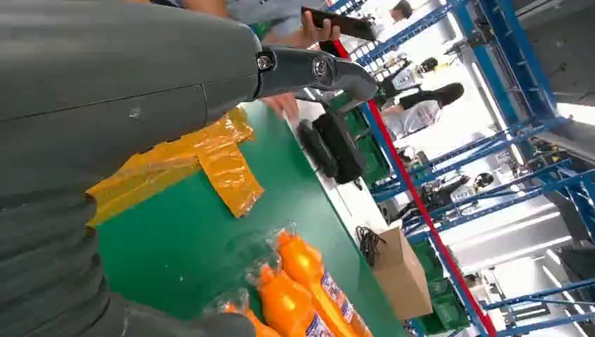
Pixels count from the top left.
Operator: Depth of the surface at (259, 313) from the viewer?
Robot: 0.434 meters
